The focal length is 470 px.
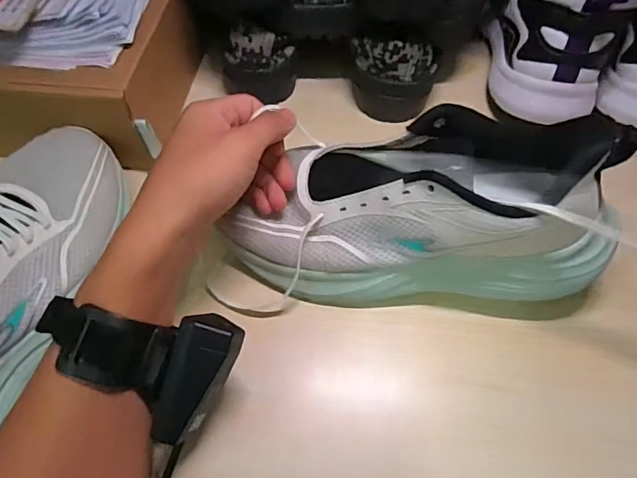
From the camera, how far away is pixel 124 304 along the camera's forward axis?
0.251m

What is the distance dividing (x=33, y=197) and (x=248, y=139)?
0.571 feet

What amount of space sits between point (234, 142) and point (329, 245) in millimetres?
98

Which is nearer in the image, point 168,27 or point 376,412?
point 376,412

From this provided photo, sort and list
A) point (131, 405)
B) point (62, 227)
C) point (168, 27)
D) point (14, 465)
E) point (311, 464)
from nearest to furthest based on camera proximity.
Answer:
point (14, 465)
point (131, 405)
point (311, 464)
point (62, 227)
point (168, 27)

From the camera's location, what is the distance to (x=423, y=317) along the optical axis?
0.335 metres

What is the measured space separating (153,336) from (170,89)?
264 mm

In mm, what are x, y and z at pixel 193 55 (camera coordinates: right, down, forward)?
(-126, -183, 467)

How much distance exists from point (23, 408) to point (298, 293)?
0.579 feet

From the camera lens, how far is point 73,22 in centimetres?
36.1

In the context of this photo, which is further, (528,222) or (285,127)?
(285,127)

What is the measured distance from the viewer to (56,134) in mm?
363

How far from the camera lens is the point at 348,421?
306 millimetres

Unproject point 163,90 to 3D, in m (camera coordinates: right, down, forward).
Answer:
(-0.139, -0.133, 0.418)

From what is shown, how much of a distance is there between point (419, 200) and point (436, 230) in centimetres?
2.2

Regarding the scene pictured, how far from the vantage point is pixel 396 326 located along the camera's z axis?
0.334 metres

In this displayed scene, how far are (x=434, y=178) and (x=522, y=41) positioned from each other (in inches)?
7.91

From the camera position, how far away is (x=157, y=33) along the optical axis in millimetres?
385

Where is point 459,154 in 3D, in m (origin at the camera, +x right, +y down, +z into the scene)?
(0.087, -0.052, 0.289)

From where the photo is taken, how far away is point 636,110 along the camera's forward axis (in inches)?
15.50

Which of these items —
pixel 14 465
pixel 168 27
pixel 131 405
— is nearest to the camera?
pixel 14 465

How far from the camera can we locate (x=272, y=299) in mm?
346

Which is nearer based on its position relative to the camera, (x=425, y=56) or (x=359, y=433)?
(x=359, y=433)
